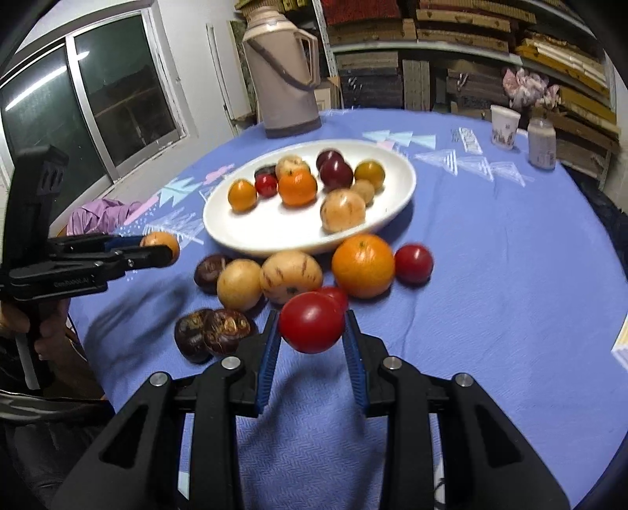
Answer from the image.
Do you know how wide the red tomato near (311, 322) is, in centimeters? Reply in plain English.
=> The red tomato near (311, 322) has a width of 2.9 centimeters.
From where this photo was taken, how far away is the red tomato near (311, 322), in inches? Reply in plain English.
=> The camera is separated from the red tomato near (311, 322) by 4.0 inches.
